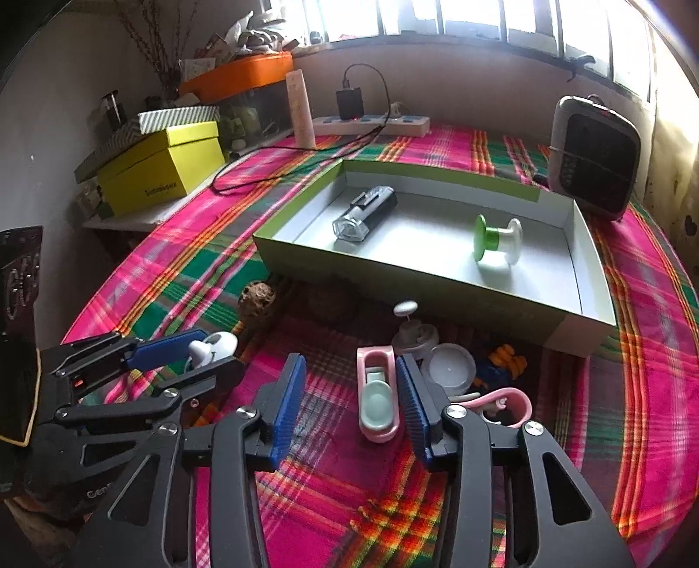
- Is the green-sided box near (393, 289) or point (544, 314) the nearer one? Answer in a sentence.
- For the green-sided box near (393, 289) versus point (544, 314), closer to the camera is point (544, 314).
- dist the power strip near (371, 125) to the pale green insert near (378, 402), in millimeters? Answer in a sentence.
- The distance from the power strip near (371, 125) to the pale green insert near (378, 402) is 470 millimeters.
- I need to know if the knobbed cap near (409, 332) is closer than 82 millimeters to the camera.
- No.
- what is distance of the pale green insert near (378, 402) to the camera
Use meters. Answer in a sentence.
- The distance from the camera to the pale green insert near (378, 402) is 0.107 meters.
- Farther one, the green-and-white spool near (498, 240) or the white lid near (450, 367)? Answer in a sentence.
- Of the green-and-white spool near (498, 240) and the white lid near (450, 367), the one sitting further away is the green-and-white spool.
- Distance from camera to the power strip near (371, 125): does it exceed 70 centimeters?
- No.
